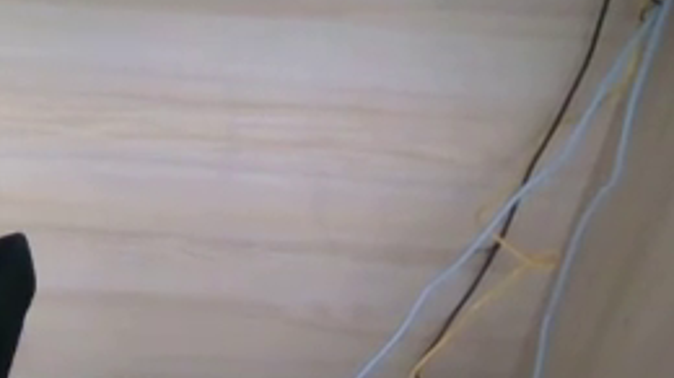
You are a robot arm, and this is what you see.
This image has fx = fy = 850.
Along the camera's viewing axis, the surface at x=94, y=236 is 103.6 cm out.
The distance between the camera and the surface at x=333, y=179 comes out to 99.2 cm.
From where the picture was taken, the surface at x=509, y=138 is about 95.9 cm away.
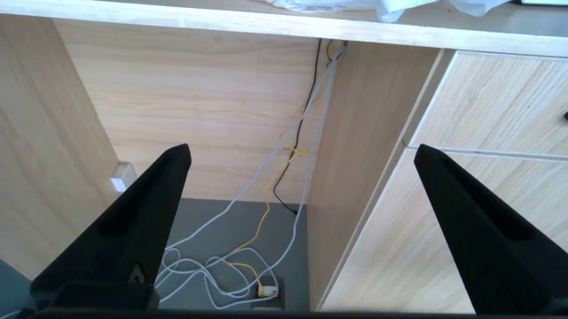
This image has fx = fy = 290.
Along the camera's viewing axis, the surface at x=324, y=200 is 86.1 cm out.
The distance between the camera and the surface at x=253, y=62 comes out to 80.8 cm.
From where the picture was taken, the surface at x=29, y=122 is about 69.5 cm away.
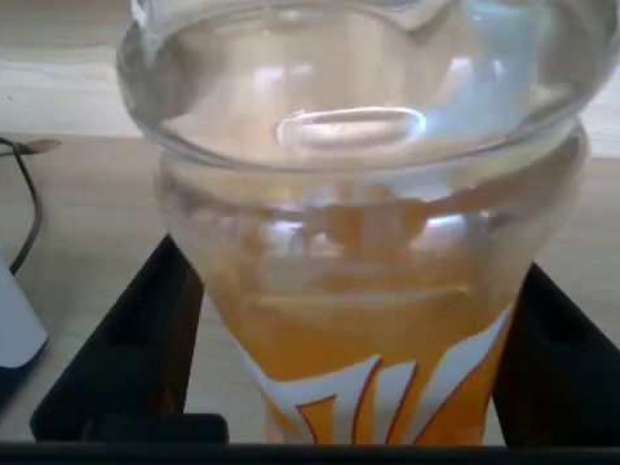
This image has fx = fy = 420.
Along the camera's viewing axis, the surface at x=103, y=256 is 30.5 cm out.
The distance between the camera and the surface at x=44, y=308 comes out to 26.3 cm.
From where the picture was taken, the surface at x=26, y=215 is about 36.4 cm away.
